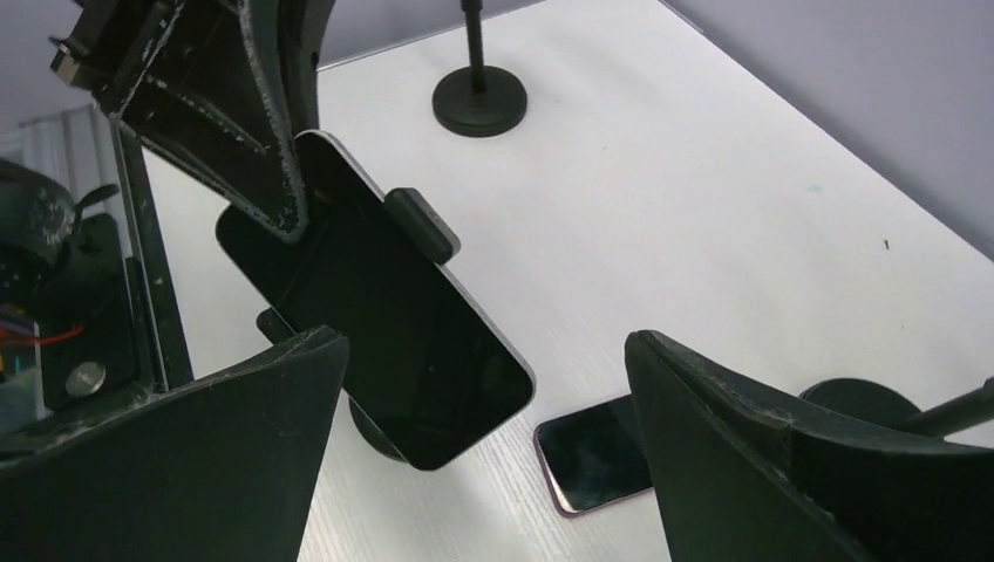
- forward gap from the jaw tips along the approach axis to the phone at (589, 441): 7.1 cm.
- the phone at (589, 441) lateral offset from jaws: Right by 7.6 cm.
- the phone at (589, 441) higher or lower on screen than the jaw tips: Lower.
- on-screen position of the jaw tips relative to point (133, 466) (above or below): Above.
